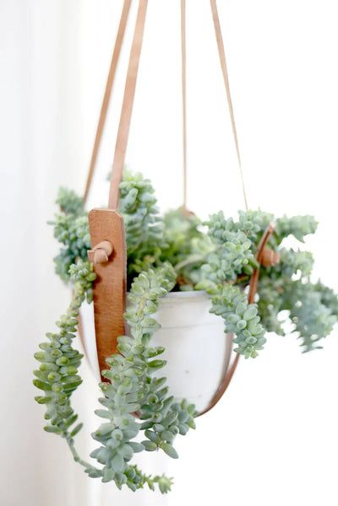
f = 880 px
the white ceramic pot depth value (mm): 725
